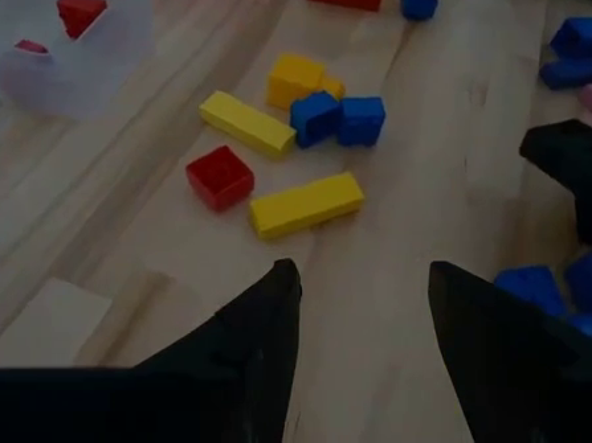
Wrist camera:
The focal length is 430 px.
Suppose a pointer is wrongly resting on the square blue block located at x=363, y=110 instead of the red block located at x=219, y=176. To fix it, should it slide right or left in the picture? -> Left.
If x runs from the photo's left edge rightward, is the square blue block located at x=363, y=110's x minus the red block located at x=219, y=176's x negative? -> No.
